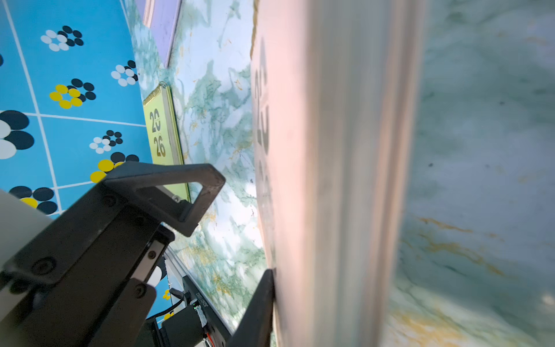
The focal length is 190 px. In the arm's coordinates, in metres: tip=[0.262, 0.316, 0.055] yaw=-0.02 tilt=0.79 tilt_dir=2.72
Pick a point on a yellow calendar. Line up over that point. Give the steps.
Yellow calendar: pixel (157, 104)
Where the gripper would land: (340, 240)
Error right in the image ≈ -0.357 m
Error up in the image ≈ 0.112 m
Image right, in the arm's axes = (cos(yaw), sin(yaw)) = (cos(-0.02), sin(-0.02)) = (1.000, -0.020)
Image up, in the arm's axes = (-sin(yaw), cos(yaw)) = (0.020, 1.000)
Move = error right × image right + error up × image up = -0.357 × (1.000, -0.020) + 0.112 × (0.020, 1.000) = (-0.355, 0.119) m
Goal = tip + move = (0.262, 0.316) + (-0.355, 0.119) = (-0.093, 0.435) m
Distance to move = √((-0.355)² + 0.119²) = 0.374 m
Lined up before moving (within 0.02 m)? 0.374 ≥ 0.02, so no
